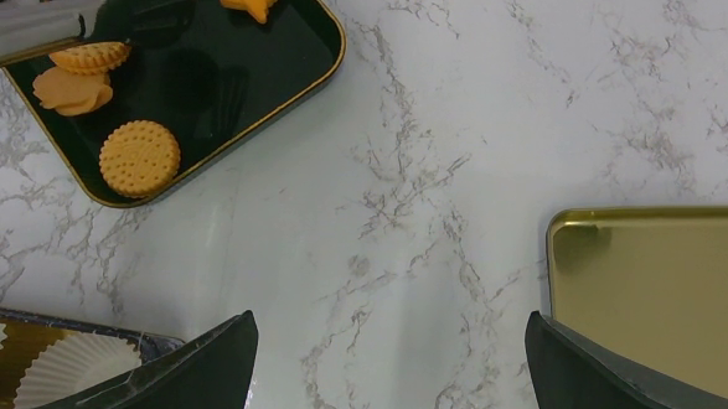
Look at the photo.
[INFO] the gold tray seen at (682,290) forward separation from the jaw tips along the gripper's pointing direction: 0.087 m.
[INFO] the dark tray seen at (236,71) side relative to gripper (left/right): Left.
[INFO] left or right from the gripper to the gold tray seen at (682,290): Right.
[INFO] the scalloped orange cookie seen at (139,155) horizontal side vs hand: Left.
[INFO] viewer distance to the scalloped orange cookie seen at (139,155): 0.289 m.
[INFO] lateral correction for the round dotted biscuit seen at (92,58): 0.181 m left.
